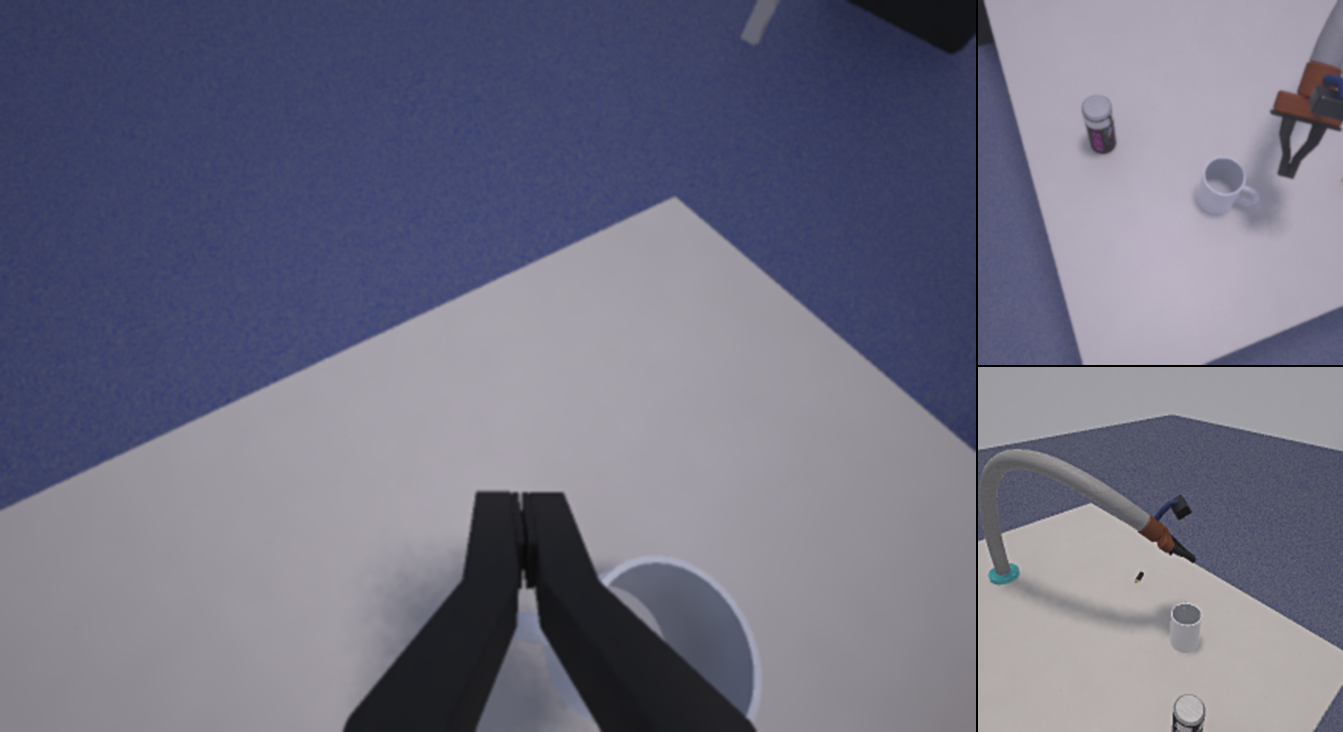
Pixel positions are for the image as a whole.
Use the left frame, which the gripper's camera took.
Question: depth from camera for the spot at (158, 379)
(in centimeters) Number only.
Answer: 105.2

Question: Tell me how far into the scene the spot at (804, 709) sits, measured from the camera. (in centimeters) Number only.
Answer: 27.0

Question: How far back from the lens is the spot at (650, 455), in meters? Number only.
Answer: 0.342

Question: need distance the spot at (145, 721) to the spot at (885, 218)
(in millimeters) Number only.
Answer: 2000

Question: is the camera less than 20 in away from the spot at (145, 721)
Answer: Yes.

